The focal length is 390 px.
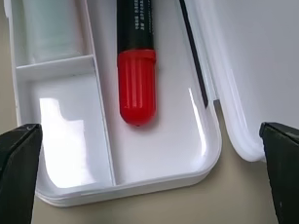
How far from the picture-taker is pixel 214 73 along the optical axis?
169 mm

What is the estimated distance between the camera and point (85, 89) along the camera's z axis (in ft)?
0.58

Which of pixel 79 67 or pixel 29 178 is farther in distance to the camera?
pixel 79 67

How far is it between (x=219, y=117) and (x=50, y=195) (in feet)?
0.27

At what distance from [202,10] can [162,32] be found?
0.83 inches

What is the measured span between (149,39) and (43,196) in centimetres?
8.4

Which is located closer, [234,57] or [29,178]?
[29,178]

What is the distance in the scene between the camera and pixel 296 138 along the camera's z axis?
105 mm

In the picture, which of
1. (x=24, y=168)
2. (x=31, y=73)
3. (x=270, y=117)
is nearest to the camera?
(x=24, y=168)

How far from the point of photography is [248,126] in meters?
0.15

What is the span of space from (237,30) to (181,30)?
0.110 feet

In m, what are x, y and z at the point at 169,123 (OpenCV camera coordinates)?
(0.009, 0.005, 0.172)

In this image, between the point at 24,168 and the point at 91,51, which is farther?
the point at 91,51

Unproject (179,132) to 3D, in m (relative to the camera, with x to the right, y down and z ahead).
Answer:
(0.013, 0.009, 0.171)

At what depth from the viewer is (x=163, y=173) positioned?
0.16 m

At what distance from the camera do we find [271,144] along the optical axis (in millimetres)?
115

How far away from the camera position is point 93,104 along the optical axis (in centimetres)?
17.6

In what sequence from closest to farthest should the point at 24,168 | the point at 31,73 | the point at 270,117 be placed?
1. the point at 24,168
2. the point at 270,117
3. the point at 31,73

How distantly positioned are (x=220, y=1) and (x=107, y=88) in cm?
6.4

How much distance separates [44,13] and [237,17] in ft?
0.30

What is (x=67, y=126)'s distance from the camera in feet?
0.56

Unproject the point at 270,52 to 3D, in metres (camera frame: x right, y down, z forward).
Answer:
(0.044, -0.022, 0.144)

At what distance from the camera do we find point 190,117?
0.569 ft
